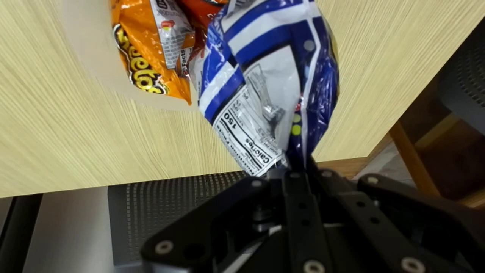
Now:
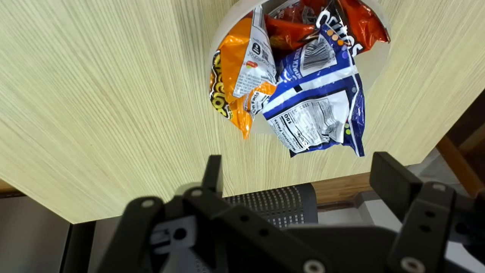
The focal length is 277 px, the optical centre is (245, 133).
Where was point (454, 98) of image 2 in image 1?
[398, 90]
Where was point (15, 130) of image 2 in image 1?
out of view
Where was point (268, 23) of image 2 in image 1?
out of view
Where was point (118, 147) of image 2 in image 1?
[12, 114]
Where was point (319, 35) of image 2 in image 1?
out of view
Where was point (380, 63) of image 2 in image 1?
hidden
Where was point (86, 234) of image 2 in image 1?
[31, 210]
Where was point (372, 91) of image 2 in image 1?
hidden
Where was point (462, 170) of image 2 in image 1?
[415, 167]
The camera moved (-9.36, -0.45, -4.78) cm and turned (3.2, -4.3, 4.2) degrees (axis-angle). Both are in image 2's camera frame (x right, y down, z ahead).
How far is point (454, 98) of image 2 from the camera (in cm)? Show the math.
Same point in image 1: (398, 90)
Lens distortion: small
Without the rotation = (398, 90) rotated by (-3.2, 4.3, -4.2) degrees = (422, 92)
Parallax in x = 422 - 454 = -32 px
Pixels from centre = 422 - 245 = 177 px
Depth = (focal length × move right - pixels from centre × move ahead) / parallax = (277 × (-9.36) - 177 × (-4.78)) / (-32) = (-2592.72 - (-846.06)) / (-32) = -1746.66 / (-32) = 54.6 cm
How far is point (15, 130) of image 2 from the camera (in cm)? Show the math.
Same point in image 1: out of view, so can't triangulate
Depth by eye ≈ 41.4 cm
